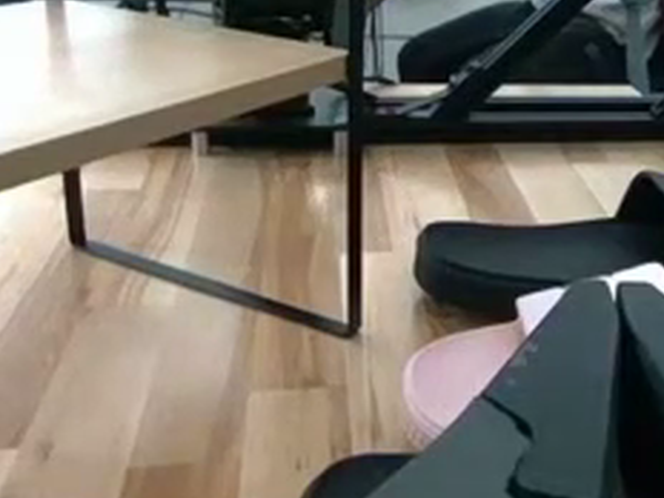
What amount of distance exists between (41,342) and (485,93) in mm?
411

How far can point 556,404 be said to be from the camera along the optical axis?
0.07 m

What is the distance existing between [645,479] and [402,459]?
10.88 inches

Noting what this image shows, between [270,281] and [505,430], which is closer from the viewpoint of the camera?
[505,430]

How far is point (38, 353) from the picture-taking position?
0.49 m

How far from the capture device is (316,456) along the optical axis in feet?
1.32

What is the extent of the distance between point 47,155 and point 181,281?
0.784 ft

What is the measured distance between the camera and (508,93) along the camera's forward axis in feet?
2.71

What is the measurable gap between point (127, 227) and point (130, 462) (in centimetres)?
24.3

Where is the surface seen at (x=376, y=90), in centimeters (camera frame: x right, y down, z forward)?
(3.9, -13.7, 80.5)

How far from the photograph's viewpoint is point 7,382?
466 mm

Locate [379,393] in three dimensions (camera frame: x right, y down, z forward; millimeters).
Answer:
(23, 66, 442)

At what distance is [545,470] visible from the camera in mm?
62

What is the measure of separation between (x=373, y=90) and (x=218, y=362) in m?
0.39

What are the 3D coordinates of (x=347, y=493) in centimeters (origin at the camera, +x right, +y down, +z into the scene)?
(0.7, 8.6, 34.2)

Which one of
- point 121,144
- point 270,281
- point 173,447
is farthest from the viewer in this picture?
point 270,281

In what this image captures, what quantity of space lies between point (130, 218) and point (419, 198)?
0.19 m

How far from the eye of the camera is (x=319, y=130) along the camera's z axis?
2.468 feet

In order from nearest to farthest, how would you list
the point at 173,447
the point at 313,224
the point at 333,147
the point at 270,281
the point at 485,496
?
the point at 485,496
the point at 173,447
the point at 270,281
the point at 313,224
the point at 333,147

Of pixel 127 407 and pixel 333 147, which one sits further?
pixel 333 147

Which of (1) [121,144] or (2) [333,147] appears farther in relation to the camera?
(2) [333,147]

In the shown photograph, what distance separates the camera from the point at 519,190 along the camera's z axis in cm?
67.2

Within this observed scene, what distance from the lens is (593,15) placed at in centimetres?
78.0
